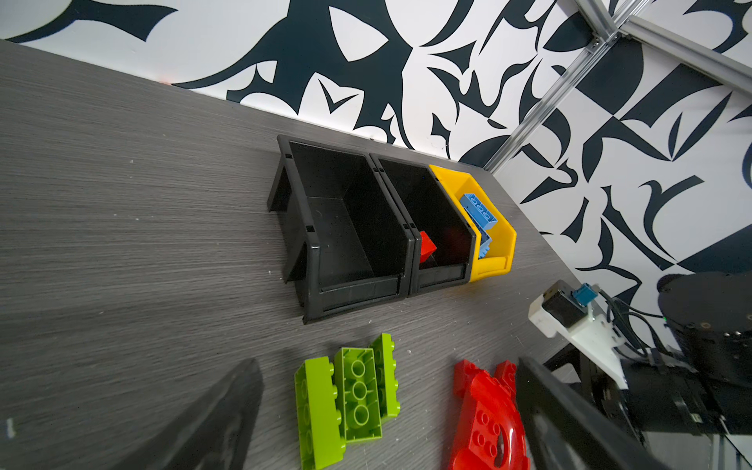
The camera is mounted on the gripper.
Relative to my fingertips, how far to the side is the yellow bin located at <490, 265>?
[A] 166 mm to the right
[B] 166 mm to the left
A
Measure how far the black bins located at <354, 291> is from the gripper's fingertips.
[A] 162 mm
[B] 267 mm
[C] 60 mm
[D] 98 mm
A
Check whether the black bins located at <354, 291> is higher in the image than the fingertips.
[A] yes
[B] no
A
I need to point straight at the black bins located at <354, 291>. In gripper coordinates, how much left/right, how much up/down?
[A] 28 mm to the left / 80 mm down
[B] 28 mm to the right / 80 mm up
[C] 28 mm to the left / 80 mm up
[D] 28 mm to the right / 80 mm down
A
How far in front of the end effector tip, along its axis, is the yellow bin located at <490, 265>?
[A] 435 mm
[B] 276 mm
B
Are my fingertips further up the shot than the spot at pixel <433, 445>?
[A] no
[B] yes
B
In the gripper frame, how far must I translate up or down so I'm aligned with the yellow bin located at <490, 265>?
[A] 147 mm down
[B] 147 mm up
A
